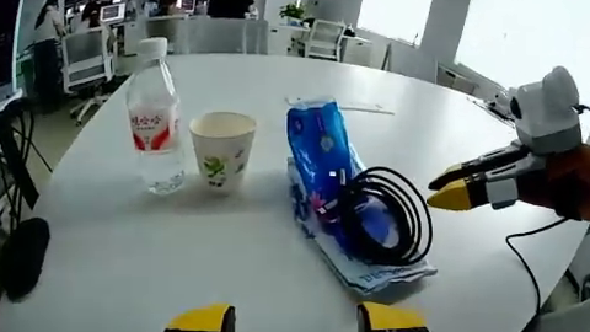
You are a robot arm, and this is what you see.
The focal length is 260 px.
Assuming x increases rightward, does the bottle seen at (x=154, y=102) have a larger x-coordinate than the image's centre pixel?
no

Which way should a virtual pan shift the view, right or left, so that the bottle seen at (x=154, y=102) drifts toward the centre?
left

